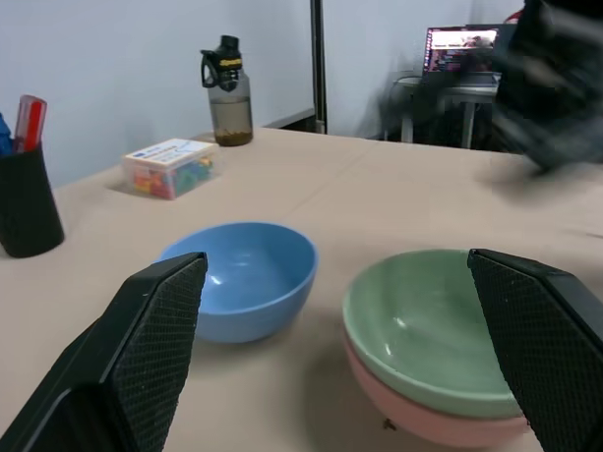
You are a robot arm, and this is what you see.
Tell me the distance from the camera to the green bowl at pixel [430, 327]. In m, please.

Somewhere near 0.296 m.

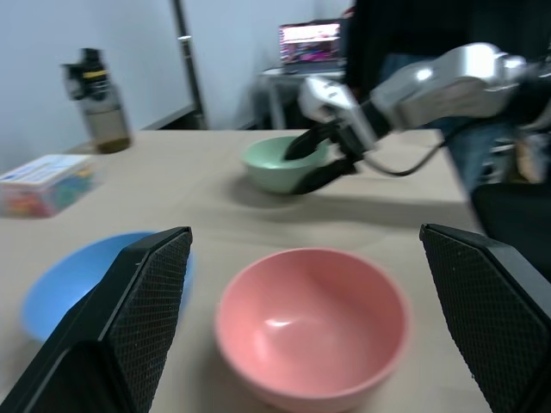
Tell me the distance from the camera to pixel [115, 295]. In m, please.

Somewhere near 0.063 m.

